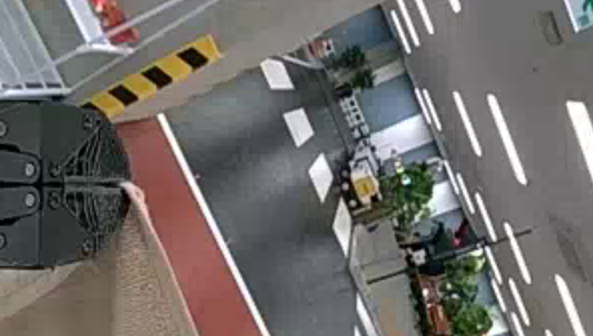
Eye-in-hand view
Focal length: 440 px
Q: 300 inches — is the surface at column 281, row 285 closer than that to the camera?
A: Yes
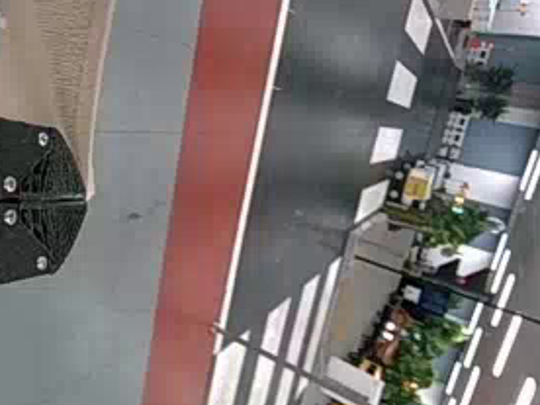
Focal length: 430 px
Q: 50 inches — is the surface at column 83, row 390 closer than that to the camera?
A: No
